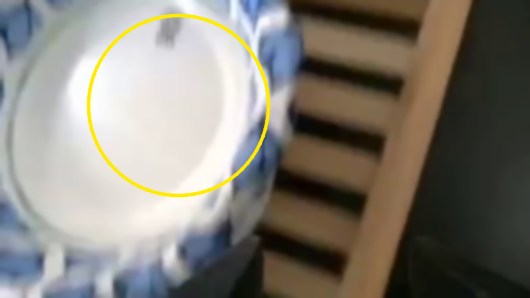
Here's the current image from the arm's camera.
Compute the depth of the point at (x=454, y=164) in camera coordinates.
Approximately 188 millimeters
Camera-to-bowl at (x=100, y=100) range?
Approximately 210 millimeters
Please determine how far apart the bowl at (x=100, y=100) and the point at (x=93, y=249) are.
Approximately 65 millimeters
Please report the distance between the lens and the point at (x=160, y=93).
Approximately 201 millimeters
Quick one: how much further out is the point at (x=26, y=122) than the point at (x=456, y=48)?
Approximately 33 millimeters
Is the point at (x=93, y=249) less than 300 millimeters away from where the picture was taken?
Yep
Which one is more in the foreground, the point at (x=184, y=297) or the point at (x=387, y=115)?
The point at (x=184, y=297)
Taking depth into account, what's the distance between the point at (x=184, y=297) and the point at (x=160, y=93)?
Approximately 139 millimeters
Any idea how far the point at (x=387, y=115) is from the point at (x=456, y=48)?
Approximately 38 millimeters
